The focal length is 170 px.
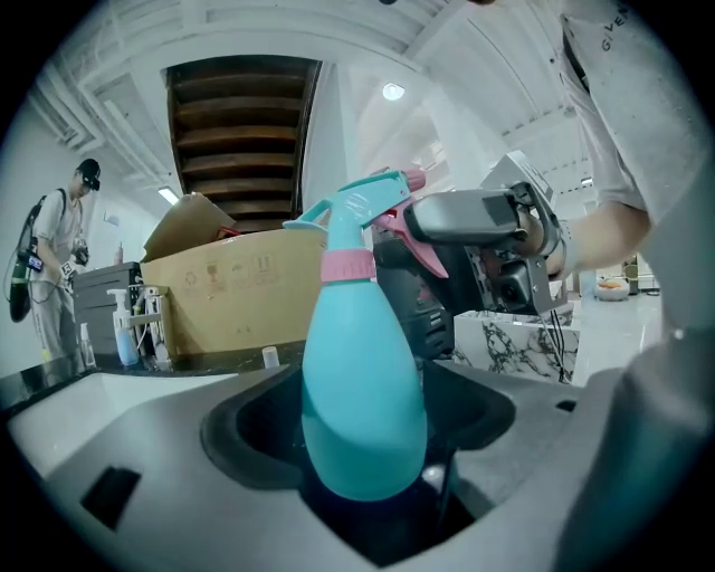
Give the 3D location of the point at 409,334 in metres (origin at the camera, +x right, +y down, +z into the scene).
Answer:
(0.280, 0.294, 0.915)

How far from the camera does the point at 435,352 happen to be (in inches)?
37.61

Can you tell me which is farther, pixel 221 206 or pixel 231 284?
pixel 221 206

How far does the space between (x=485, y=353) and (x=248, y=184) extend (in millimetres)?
2303

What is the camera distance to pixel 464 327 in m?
0.596

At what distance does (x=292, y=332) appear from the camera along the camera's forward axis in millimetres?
386

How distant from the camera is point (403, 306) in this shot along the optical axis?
0.913 m

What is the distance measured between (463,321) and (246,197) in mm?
2286

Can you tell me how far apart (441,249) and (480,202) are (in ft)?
0.243

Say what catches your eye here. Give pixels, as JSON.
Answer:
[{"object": "collar", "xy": [349, 265]}]

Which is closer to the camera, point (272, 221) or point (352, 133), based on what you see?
point (352, 133)

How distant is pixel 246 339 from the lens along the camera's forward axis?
348 millimetres

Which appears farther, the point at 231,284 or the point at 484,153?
the point at 484,153

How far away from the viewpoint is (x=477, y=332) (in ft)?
1.764

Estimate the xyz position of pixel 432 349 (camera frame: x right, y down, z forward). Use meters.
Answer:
(0.447, 0.407, 0.951)

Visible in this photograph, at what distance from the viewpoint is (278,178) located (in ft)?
5.202

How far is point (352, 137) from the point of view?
2.364 feet

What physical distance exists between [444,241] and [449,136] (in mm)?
1617
